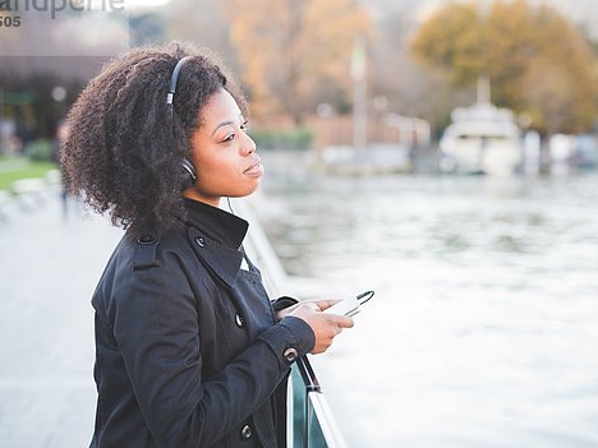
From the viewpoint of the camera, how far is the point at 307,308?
2089 millimetres

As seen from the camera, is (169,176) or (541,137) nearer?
(169,176)

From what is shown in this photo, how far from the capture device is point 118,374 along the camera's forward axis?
76.0 inches

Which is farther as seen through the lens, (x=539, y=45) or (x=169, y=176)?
(x=539, y=45)

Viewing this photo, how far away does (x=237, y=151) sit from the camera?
2037 millimetres

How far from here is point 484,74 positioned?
7099cm

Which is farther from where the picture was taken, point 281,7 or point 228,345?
point 281,7

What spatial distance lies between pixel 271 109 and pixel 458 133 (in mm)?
11041

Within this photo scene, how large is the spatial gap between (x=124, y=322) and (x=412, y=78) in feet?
222

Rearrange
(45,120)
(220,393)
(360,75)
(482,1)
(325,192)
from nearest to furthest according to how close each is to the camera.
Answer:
(220,393), (325,192), (360,75), (45,120), (482,1)

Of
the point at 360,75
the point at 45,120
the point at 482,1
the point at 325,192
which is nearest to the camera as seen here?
the point at 325,192

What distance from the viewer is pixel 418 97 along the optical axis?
6810 cm

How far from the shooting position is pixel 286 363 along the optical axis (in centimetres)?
196

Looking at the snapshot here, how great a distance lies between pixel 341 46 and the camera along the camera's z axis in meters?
55.6

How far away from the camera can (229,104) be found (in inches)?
79.9

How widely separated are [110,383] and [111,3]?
10.5 meters

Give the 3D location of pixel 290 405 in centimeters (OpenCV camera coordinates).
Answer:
(-2, 47, 260)

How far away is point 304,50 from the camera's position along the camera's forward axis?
54534mm

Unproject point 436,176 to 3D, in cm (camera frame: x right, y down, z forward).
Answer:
(594, -205, 4350)

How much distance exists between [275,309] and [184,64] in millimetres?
641

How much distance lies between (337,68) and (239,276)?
54492 millimetres

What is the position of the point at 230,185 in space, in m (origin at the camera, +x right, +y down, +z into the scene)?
(-0.14, -0.08, 2.05)

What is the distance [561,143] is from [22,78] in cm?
3339
